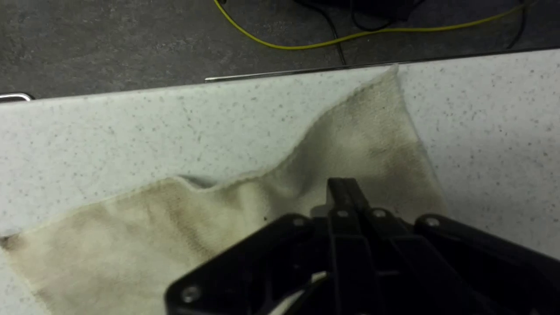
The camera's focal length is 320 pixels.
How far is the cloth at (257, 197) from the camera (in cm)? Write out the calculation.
True size ~ 28.0 cm
Endpoints: (27, 280), (419, 140)
Size in the image = sqrt((419 - 27)**2 + (280 - 140)**2) = 416 px
Distance = focal length * true size / size in the image = 320 * 28.0 / 416 = 21.5 cm
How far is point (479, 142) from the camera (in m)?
0.189
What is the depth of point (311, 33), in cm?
105.2
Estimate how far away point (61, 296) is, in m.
0.227
